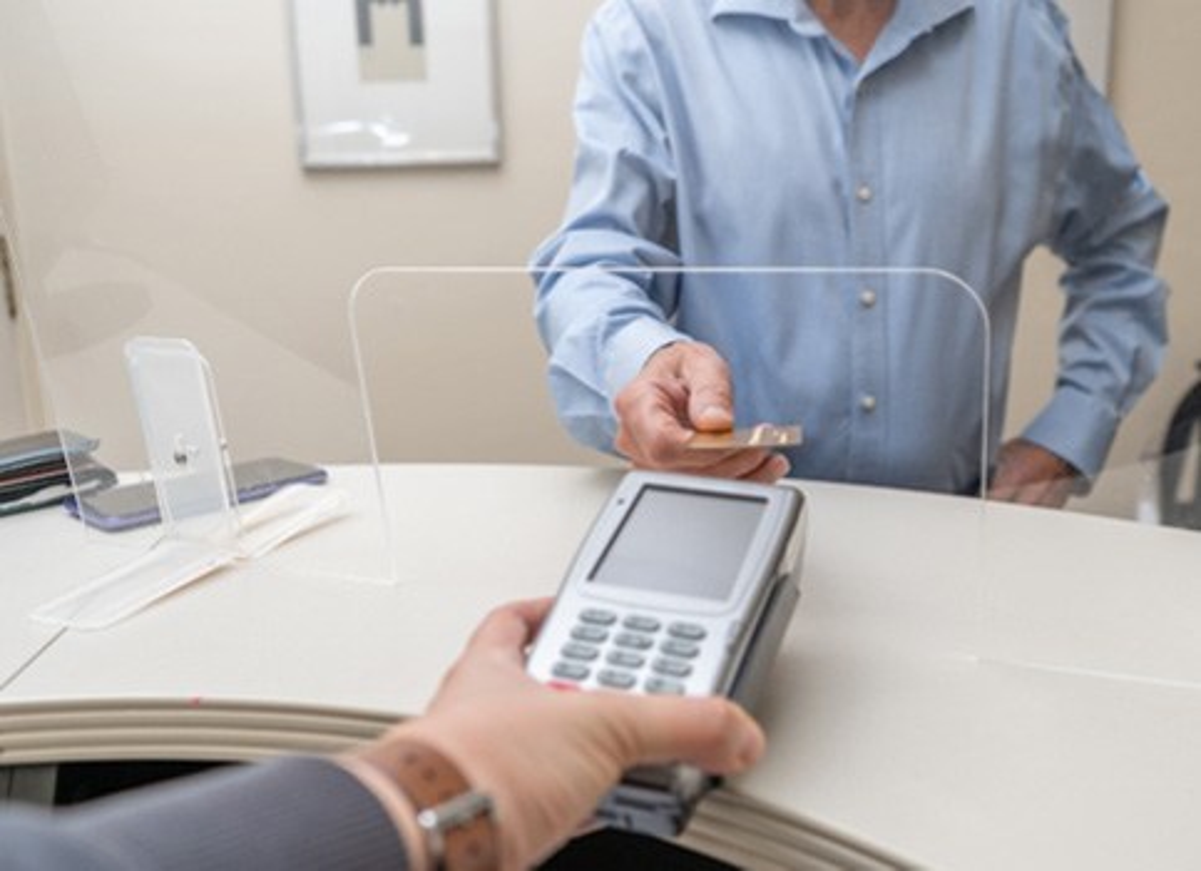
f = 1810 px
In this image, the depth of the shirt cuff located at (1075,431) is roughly 1.884 m.
